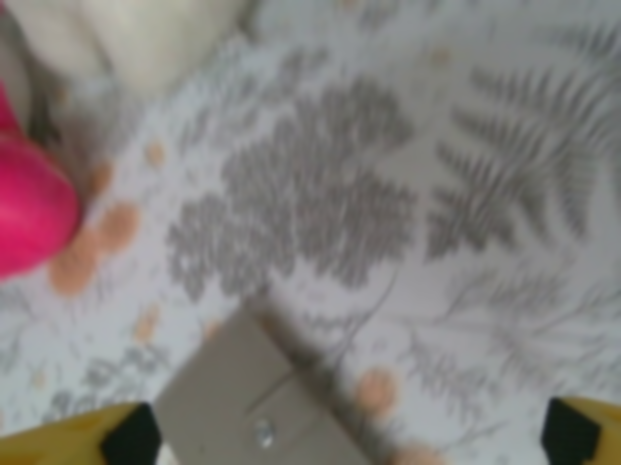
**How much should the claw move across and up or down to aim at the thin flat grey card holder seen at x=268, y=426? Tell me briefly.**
Just 1.4 inches to the left and 2.9 inches down.

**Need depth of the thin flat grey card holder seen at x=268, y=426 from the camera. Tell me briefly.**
It's roughly 7.3 inches from the lens.

